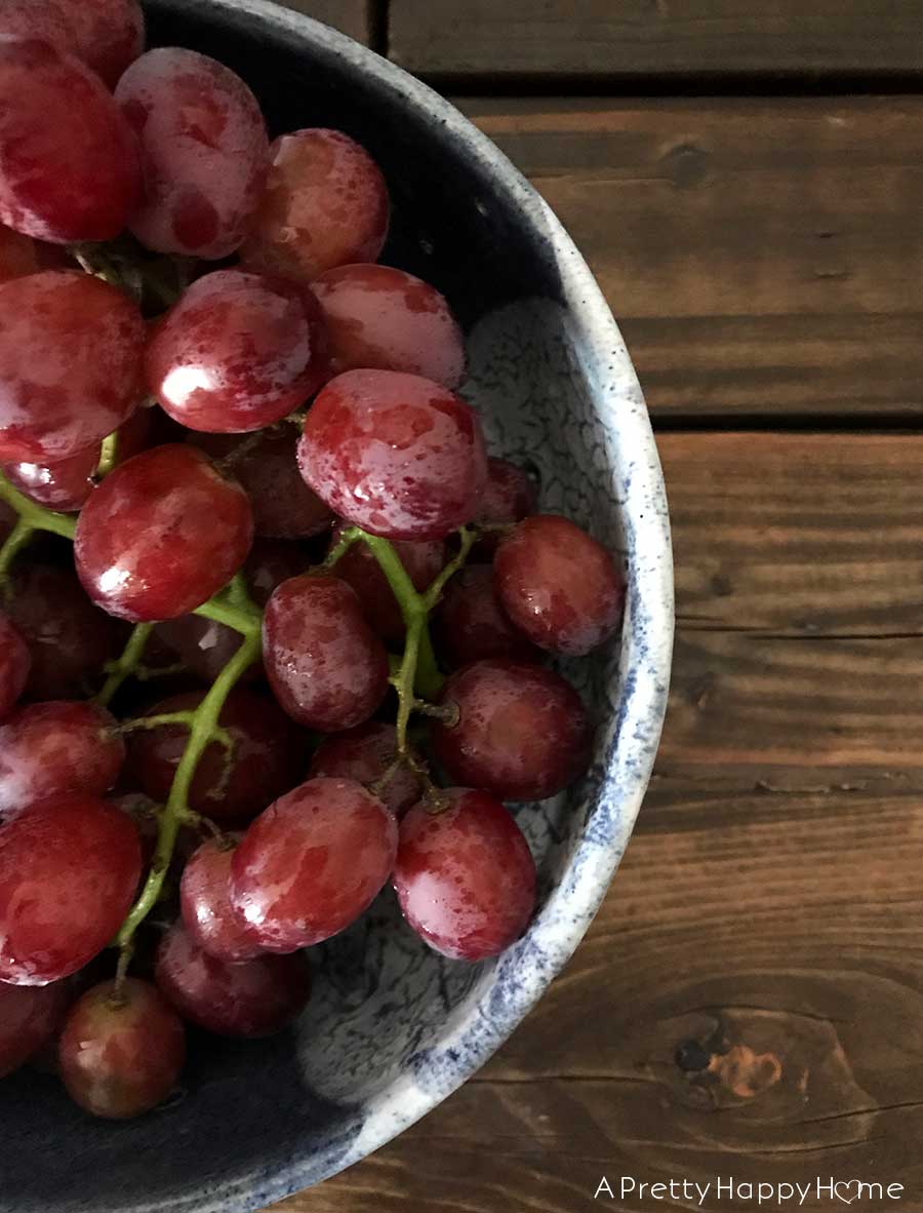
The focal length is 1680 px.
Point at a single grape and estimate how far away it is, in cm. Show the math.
Pixel: (193, 151)
Edge pixels: (178, 48), (210, 260)
Apparent span = √((210 − 178)² + (260 − 48)²) = 214 px
Physical span ≈ 2.6 cm
Distance = focal length × physical span / apparent span = 1680 × 2.6 / 214 = 20.4 cm
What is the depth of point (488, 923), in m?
0.213
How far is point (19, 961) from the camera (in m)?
0.210
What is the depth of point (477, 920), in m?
0.213
